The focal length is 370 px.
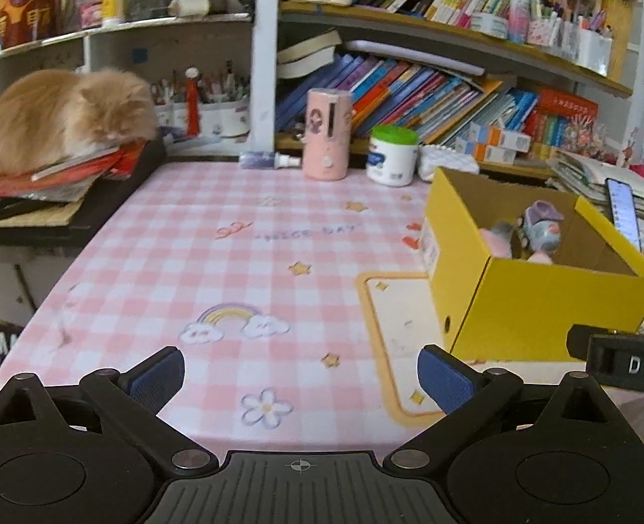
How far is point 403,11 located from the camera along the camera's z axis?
0.649 m

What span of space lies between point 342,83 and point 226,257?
52.2cm

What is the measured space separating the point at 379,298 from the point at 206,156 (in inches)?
23.09

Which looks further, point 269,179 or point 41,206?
point 269,179

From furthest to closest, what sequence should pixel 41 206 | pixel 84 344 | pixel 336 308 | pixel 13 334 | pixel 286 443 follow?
pixel 13 334, pixel 41 206, pixel 336 308, pixel 84 344, pixel 286 443

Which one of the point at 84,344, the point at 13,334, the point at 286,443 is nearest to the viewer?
the point at 286,443

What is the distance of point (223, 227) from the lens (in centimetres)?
53.0

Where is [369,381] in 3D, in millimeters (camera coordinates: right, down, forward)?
(44, 107, 325)

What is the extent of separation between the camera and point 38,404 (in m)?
0.064

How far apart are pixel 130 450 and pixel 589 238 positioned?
571 mm

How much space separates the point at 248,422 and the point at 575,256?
1.641 feet

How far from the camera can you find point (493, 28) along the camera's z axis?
24.51 inches

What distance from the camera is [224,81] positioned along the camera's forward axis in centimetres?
87.2

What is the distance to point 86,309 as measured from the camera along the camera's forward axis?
358 mm

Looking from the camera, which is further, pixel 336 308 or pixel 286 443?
pixel 336 308

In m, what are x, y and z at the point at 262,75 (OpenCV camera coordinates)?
(-0.114, -0.366, 0.668)

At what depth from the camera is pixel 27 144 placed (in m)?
0.508

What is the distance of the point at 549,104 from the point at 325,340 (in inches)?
35.41

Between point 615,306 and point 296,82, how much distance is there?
2.428ft

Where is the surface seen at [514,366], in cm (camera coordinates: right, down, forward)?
(20.2, 10.8, 34.5)

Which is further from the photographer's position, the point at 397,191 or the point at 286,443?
the point at 397,191

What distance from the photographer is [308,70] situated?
2.326 feet

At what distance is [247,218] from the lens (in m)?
0.560
